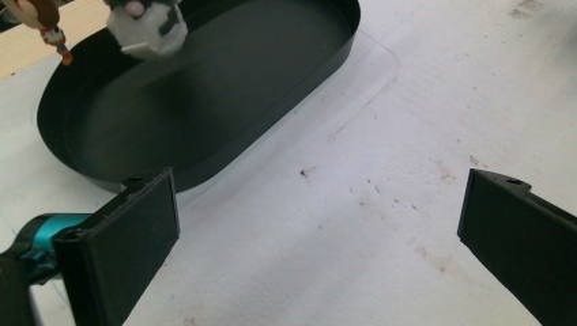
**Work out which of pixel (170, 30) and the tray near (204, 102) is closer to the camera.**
pixel (170, 30)

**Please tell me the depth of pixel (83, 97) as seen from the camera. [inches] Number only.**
9.5

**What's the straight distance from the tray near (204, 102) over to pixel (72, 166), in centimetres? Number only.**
10.7

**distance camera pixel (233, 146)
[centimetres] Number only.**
21.5

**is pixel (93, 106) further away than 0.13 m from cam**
yes

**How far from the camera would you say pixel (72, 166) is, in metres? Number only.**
0.203

